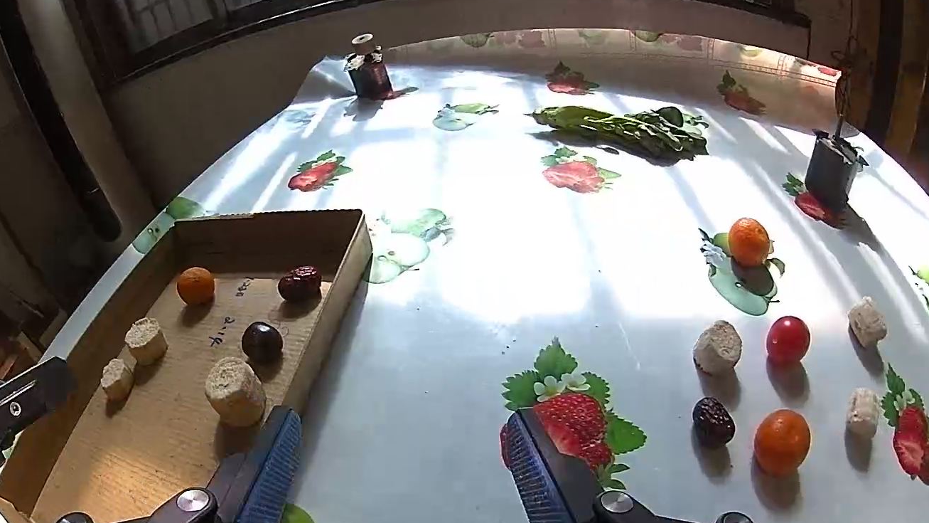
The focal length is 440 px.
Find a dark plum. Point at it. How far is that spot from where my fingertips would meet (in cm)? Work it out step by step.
Where the fingertips would meet: pixel (404, 421), depth ≈ 12.9 cm
Dark plum: pixel (263, 341), depth ≈ 25.8 cm
Forward = object depth - fingertip depth = 25.8 - 12.9 = 12.9 cm
Right of the fingertips ≈ -8.6 cm
Down from the fingertips ≈ -1.1 cm
Distance = sqrt(forward^2 + right^2 + down^2) = sqrt(12.9^2 + (-8.6)^2 + (-1.1)^2) = 15.5 cm
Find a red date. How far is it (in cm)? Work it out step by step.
Location: (300, 283)
Edges: (280, 294), (321, 278)
Apparent size = sqrt((321 - 280)^2 + (294 - 278)^2) = 44 px
Actual size ≈ 3.2 cm
Distance from the camera = focal length * actual size / apparent size = 440 * 3.2 / 44 = 32.0 cm
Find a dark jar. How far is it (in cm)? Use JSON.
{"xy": [371, 75], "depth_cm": 58.4}
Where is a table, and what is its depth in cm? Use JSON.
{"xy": [480, 272], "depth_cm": 29.2}
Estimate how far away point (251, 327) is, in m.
0.26
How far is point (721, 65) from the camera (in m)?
0.43
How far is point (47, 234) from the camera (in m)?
1.44
